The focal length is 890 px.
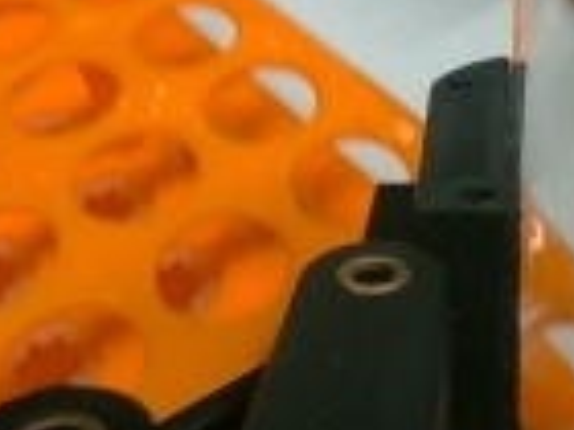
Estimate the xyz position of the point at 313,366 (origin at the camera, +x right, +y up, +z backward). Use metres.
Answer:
(0.002, -0.010, -0.064)

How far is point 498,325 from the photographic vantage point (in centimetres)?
7.8

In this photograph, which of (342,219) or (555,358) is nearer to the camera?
(555,358)

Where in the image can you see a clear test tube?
[571, 26]

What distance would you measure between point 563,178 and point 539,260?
0.01 meters

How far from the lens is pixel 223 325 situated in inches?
4.84

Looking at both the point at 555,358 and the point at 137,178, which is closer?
the point at 555,358

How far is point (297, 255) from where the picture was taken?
0.420 feet

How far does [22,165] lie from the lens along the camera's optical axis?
144mm

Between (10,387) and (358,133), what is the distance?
5.9 cm

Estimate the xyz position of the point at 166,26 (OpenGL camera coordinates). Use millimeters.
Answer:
(-21, 34, -165)

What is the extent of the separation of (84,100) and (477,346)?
0.312 feet

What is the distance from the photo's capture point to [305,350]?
66 millimetres

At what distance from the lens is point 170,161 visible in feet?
0.47

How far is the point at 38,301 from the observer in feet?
0.42

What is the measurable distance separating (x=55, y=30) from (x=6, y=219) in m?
0.04

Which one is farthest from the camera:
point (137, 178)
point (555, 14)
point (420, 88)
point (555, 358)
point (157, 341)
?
point (420, 88)

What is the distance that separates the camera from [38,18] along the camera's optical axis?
6.62 inches
